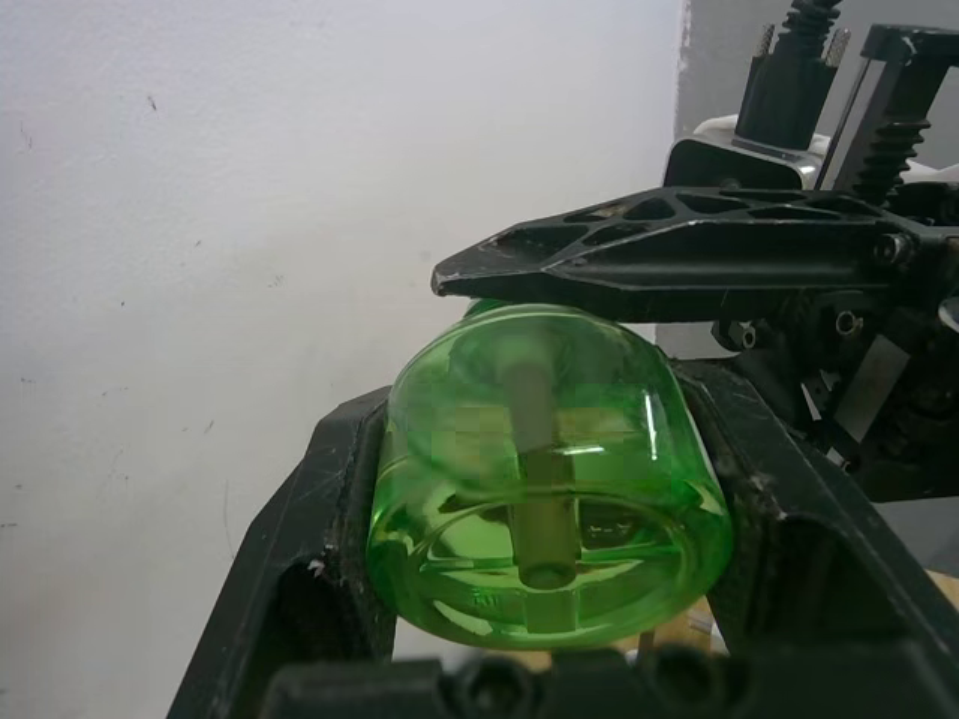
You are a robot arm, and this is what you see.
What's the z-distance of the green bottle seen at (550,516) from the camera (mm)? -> It's roughly 68 mm from the lens.
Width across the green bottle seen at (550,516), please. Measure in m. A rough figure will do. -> Close to 0.04 m.
